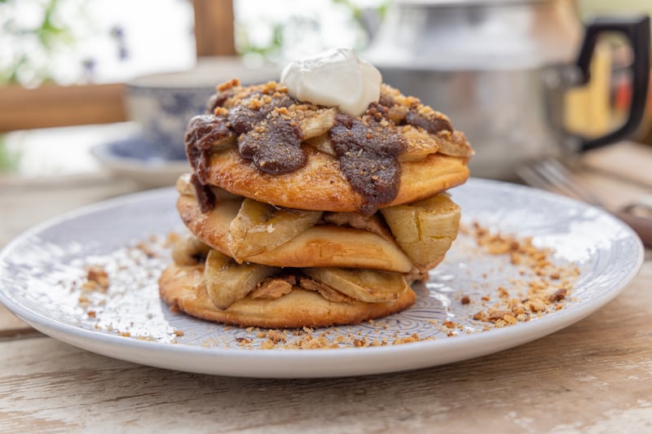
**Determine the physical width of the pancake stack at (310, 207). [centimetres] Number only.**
12.2

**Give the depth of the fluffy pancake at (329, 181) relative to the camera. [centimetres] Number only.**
44.8

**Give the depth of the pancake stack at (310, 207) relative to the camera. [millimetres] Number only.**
444

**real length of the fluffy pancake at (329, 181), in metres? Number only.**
0.101

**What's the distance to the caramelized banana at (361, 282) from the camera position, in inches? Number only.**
18.1

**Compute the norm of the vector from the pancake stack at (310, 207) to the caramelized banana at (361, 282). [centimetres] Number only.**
3.9

